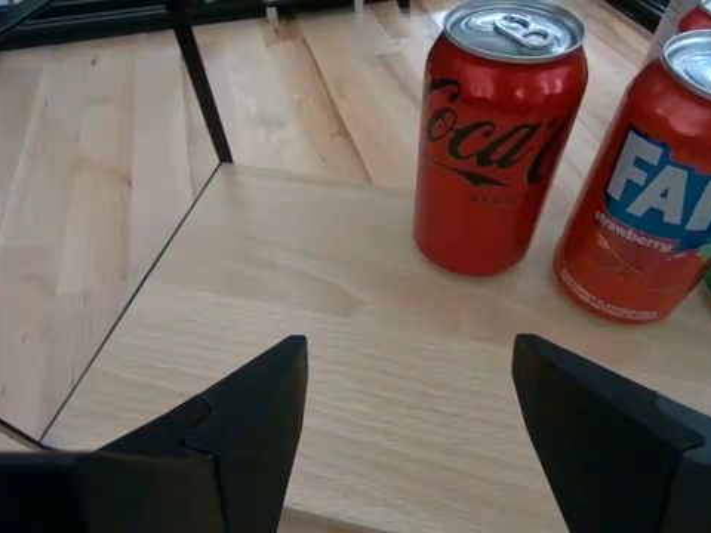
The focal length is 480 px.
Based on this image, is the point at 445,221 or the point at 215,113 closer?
the point at 445,221

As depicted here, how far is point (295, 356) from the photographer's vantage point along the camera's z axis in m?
0.093

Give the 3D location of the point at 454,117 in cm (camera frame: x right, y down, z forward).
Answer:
(3.9, -5.9, 19.0)

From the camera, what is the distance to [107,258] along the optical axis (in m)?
0.339

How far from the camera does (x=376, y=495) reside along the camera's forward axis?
7.50 inches

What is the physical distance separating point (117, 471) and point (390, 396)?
0.610 ft

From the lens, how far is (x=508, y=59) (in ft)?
0.562

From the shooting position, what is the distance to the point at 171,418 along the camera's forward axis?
0.067 meters

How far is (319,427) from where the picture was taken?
0.686ft

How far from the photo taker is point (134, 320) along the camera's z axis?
0.247 meters

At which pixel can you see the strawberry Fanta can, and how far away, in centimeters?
[692, 176], 16.4 centimeters

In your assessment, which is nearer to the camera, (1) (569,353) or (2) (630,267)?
(1) (569,353)

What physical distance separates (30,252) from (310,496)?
28.1 centimetres

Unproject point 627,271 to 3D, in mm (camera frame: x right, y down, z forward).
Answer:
(120, 2, 207)

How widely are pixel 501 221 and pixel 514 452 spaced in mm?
102

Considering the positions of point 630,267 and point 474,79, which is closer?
point 474,79

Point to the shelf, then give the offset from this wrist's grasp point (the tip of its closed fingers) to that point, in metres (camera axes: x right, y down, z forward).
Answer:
[344,356], offset (-0.019, 0.024, 0.123)

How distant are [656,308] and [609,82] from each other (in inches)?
13.60

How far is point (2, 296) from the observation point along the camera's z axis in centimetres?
32.0
